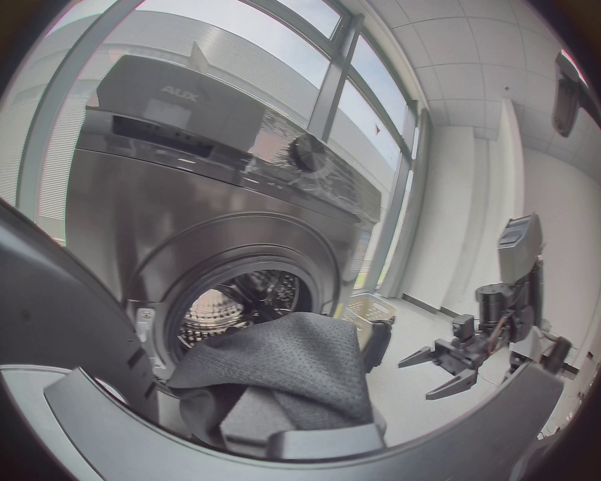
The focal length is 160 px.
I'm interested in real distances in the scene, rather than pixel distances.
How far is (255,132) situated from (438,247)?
101.36 inches

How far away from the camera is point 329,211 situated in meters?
0.299

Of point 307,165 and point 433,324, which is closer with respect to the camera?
point 307,165

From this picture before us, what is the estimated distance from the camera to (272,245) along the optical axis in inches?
10.20

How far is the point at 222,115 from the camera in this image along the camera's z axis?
148 mm

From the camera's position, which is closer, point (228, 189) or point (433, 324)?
point (228, 189)

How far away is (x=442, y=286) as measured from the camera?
175.5 cm

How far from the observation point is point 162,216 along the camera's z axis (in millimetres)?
147

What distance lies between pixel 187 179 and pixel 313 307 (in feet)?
1.147

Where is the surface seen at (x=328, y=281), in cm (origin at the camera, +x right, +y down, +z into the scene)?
(6.8, 9.9, 37.9)

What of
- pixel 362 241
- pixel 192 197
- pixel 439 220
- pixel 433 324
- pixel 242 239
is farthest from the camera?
pixel 439 220

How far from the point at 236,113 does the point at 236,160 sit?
0.200 ft

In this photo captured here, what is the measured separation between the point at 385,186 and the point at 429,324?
174.1cm

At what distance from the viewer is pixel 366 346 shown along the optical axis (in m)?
0.634

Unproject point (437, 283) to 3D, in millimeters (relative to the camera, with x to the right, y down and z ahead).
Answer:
(1903, 606, 1806)

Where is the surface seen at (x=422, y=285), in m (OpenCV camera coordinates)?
(1.749, 0.650, 1.942)

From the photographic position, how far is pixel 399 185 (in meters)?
1.858

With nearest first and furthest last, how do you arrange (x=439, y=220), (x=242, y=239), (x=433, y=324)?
(x=242, y=239) → (x=433, y=324) → (x=439, y=220)

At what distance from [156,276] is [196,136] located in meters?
0.174

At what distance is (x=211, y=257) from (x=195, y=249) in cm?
2.5

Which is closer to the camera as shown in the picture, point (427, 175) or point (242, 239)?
point (242, 239)

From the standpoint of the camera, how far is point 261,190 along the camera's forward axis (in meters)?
0.210

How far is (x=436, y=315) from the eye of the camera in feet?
5.773
